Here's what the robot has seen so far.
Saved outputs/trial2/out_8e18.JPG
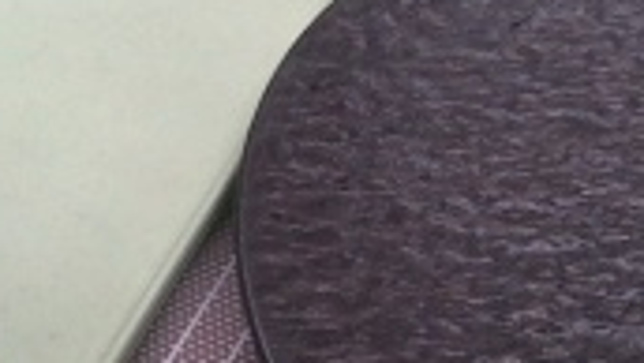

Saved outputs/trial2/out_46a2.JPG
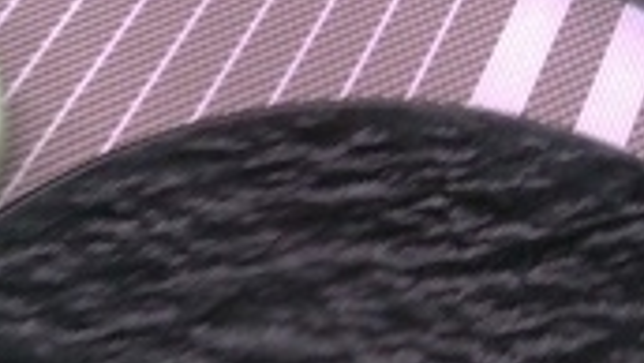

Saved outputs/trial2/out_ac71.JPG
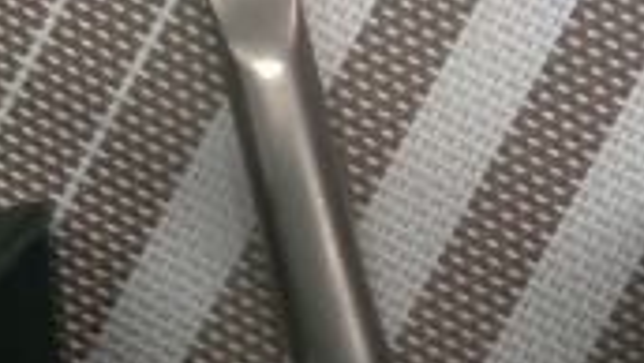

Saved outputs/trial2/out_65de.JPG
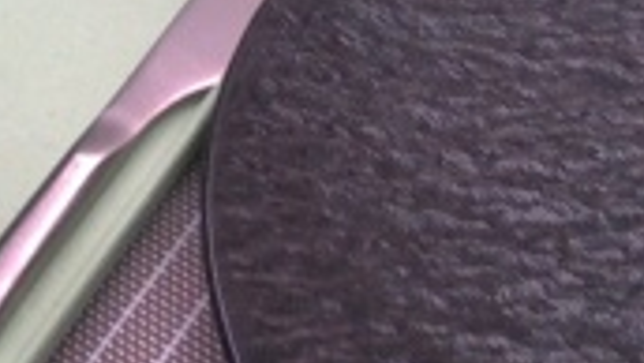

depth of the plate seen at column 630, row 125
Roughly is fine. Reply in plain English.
I'd estimate 7 in.
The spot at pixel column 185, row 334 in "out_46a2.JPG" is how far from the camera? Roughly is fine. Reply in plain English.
Its depth is about 5 in.
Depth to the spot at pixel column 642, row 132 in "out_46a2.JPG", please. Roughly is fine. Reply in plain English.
About 7 in from the camera.
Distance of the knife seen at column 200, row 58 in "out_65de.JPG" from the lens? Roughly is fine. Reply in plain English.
Depth: 8 in.
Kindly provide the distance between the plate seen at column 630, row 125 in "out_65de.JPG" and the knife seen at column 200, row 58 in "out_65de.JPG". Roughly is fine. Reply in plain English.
My estimate is 4 in.
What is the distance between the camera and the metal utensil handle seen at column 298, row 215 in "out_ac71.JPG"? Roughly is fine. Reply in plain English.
The depth is 4 in.
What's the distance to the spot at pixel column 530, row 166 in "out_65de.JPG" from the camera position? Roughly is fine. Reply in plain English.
I'd estimate 7 in.
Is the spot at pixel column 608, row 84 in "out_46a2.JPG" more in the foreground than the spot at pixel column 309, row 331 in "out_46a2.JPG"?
no
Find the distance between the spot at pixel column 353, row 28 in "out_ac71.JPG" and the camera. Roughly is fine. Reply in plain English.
Its depth is about 4 in.
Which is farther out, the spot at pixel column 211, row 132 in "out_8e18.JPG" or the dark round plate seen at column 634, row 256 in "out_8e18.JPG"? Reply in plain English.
The spot at pixel column 211, row 132 in "out_8e18.JPG".
